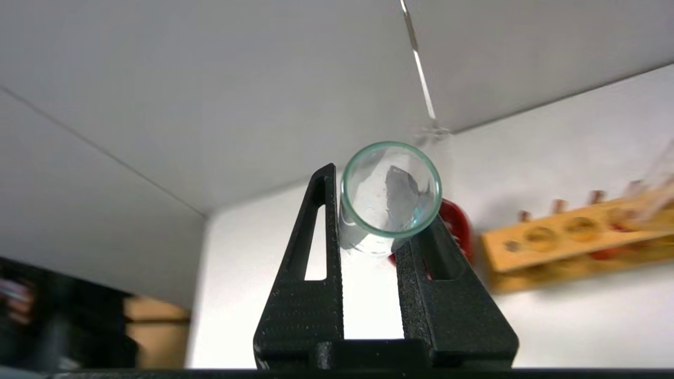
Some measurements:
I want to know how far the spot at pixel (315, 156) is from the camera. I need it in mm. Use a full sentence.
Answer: The estimated depth of the spot at pixel (315, 156) from the camera is 494 millimeters.
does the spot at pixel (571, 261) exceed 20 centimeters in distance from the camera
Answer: Yes.
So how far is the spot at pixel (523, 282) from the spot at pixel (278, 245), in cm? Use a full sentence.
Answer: The distance separating the spot at pixel (523, 282) and the spot at pixel (278, 245) is roughly 31.7 centimeters.
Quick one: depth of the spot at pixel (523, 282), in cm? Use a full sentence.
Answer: In this image, the depth of the spot at pixel (523, 282) is roughly 33.5 centimeters.
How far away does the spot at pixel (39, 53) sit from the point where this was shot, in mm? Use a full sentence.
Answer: Measured from the camera, the spot at pixel (39, 53) is 331 millimeters away.
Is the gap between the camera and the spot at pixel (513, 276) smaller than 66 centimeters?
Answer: Yes.
